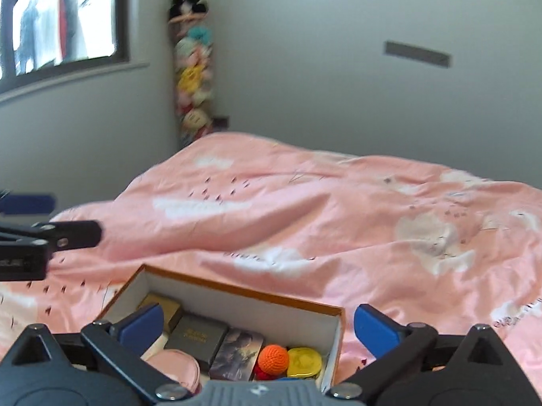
1. Taking the dark grey case located at x=196, y=339 as the fixed target, in which direction, right or left, must the yellow round tin located at x=305, y=361 travel within the frame?
left
2. Answer right or left: where is the orange knitted ball relative to the pink pouch in the photo?
right
3. Horizontally speaking, does the gold box located at x=171, y=309 need to move left or right to be in the middle of the image?
right
4. Is the orange knitted ball less broad than 0.063 m?
Yes.
5. Which 3D move takes the picture card box located at x=237, y=355 to the gold box located at x=171, y=309, stated as camera left/right, up/down and forward/back distances? Measure in meters.
left by 0.099, up by 0.058 and forward by 0.026
